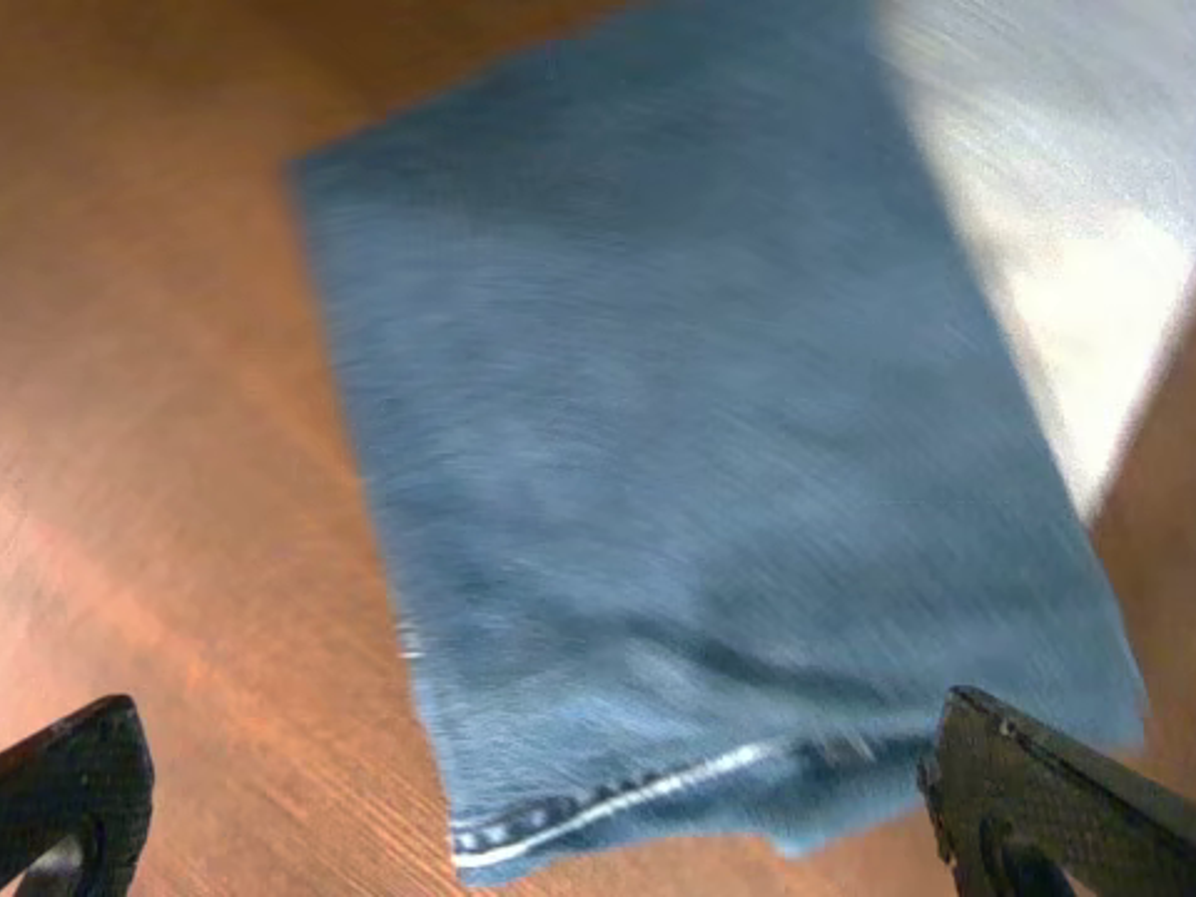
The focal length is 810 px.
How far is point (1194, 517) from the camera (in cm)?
30.1
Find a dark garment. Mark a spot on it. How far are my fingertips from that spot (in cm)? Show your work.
Where the fingertips would meet: pixel (540, 737), depth ≈ 9.5 cm
Dark garment: pixel (731, 534), depth ≈ 20.8 cm
Forward = object depth − fingertip depth = 20.8 − 9.5 = 11.3 cm
Right of the fingertips ≈ 4.8 cm
Down from the fingertips ≈ -1.2 cm
Straight-line distance = √(forward² + right² + down²) = √(11.3² + 4.8² + (-1.2)²) = 12.3 cm
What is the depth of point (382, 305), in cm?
22.1
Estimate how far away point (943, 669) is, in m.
0.19
